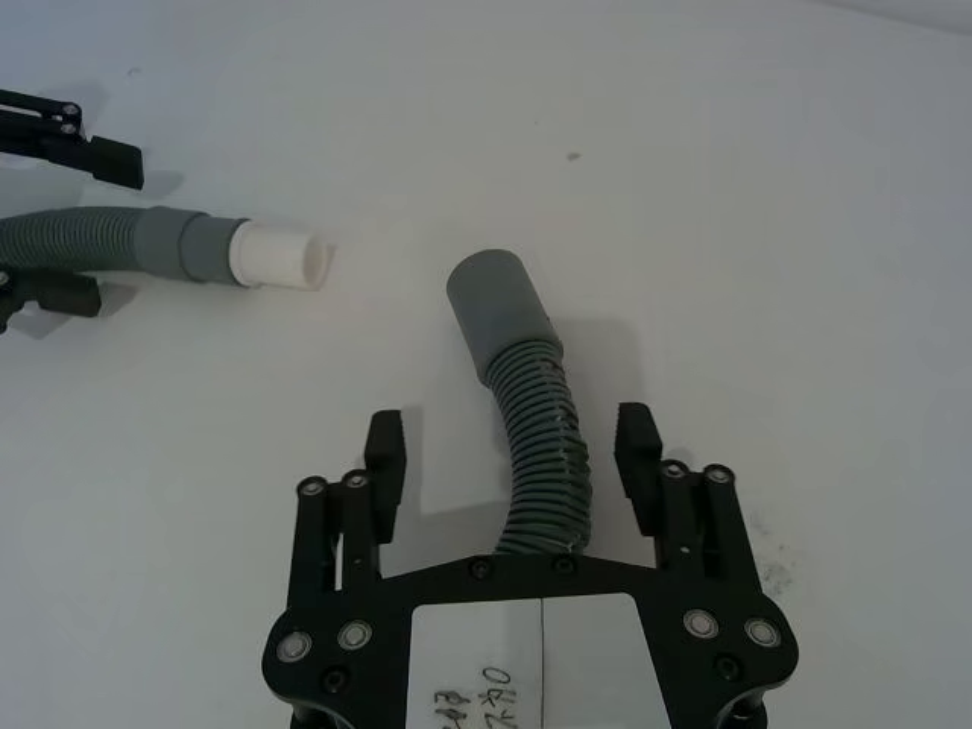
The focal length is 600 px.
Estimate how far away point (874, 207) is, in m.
0.198
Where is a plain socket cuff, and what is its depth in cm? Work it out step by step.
Location: (494, 296)
Edges: (461, 326), (536, 293)
Span in the image = sqrt((536 - 461)^2 + (326 - 293)^2) = 82 px
True span: about 2.4 cm
Depth = focal length * true span / span in the image = 600 * 2.4 / 82 = 17.6 cm
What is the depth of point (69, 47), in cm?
30.4
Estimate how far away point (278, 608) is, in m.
0.159
